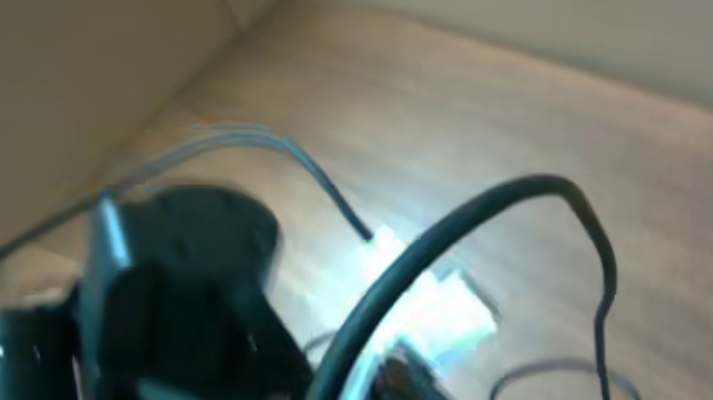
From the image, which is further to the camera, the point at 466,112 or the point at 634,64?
the point at 466,112

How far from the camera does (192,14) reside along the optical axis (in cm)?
84.0

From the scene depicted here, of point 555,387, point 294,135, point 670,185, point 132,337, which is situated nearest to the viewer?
point 132,337

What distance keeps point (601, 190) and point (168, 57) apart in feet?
2.08

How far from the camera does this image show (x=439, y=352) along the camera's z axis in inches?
9.25

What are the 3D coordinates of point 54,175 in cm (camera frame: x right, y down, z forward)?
(-45.0, -3.8, 79.7)

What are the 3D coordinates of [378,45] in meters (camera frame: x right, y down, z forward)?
(0.029, -0.211, 0.777)

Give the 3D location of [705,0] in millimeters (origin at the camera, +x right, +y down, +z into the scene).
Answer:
(281, -161, 482)

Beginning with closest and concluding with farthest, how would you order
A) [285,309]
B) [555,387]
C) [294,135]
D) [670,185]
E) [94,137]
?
[555,387]
[670,185]
[285,309]
[294,135]
[94,137]

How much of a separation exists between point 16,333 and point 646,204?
50.0 cm

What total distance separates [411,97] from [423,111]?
0.106ft

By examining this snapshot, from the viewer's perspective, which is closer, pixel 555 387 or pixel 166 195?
pixel 166 195

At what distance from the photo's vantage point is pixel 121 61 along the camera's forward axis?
794mm

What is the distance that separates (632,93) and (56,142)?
2.416ft

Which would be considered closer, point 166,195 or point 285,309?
point 166,195

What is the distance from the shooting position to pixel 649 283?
1.569ft

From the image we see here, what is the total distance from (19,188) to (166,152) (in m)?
0.22

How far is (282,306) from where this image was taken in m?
0.58

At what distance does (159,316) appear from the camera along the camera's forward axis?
195 mm

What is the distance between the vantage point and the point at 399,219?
1.965ft

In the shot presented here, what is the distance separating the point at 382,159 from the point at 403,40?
204mm

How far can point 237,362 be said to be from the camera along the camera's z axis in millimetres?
226

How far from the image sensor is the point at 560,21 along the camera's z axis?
2.001 feet
